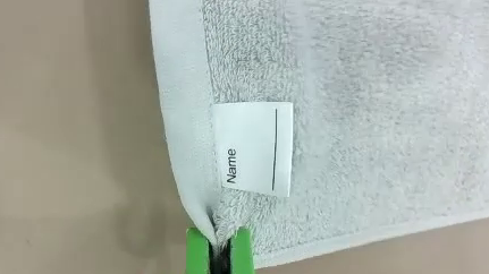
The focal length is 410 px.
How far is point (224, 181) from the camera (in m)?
0.154
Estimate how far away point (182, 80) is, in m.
0.143
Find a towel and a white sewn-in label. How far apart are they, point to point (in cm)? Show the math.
Towel: pixel (385, 41), depth ≈ 14.4 cm
White sewn-in label: pixel (254, 148), depth ≈ 15.5 cm
Offset across the image ≈ 6.5 cm
Depth offset = 15.5 - 14.4 = 1.1 cm
Straight-line distance = √(offset across the image² + depth offset²) = √(6.5² + 1.1²) = 6.6 cm
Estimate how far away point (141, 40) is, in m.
0.154
